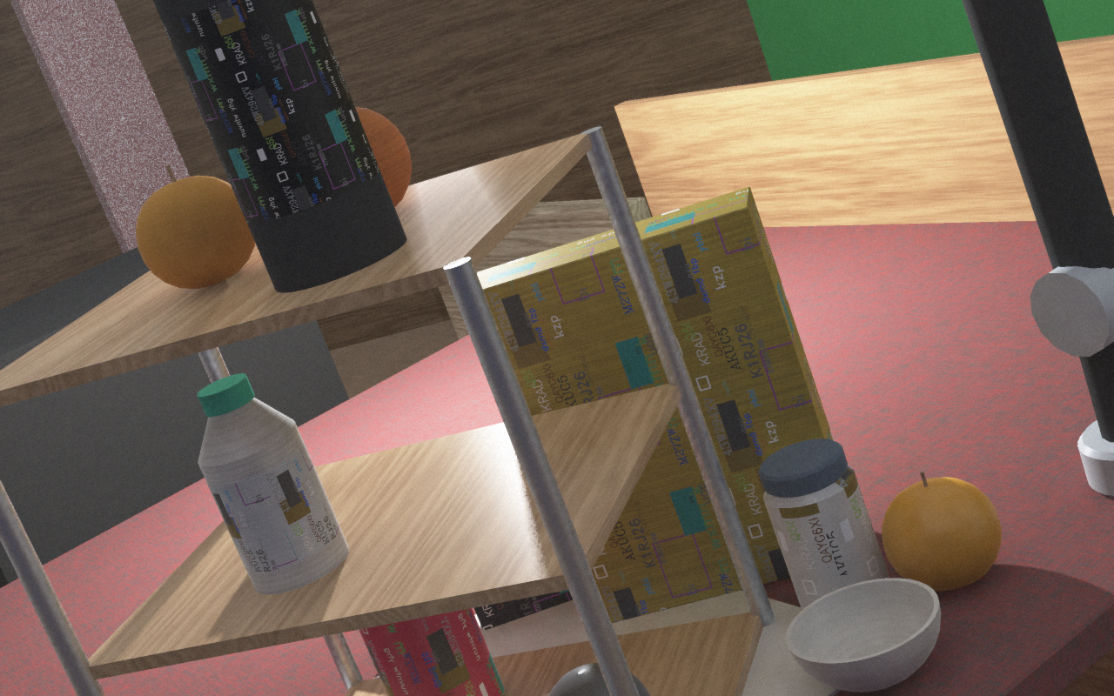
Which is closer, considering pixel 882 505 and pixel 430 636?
pixel 430 636

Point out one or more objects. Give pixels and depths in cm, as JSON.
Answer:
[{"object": "bottle", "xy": [267, 490], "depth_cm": 93.7}, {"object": "jar", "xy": [820, 518], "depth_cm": 104.2}]

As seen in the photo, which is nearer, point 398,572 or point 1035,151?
point 398,572

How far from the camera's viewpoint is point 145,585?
162.6cm

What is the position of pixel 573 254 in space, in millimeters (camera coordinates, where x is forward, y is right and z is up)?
(1117, 11, 63)

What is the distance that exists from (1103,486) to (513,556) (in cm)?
44.4

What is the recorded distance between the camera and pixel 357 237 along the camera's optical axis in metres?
0.86

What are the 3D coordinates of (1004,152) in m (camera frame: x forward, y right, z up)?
(1.709, 0.463, 0.202)

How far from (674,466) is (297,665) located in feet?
1.25

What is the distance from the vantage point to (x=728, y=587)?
1.16m

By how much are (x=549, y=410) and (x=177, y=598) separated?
0.926 feet

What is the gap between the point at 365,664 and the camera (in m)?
1.27

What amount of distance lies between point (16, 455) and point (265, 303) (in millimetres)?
1403

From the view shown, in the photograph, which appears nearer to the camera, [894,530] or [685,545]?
[894,530]

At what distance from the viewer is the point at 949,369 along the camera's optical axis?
4.654ft

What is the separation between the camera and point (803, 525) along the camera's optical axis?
1046mm

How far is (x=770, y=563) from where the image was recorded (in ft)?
3.78

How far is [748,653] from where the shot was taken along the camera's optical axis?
3.475ft
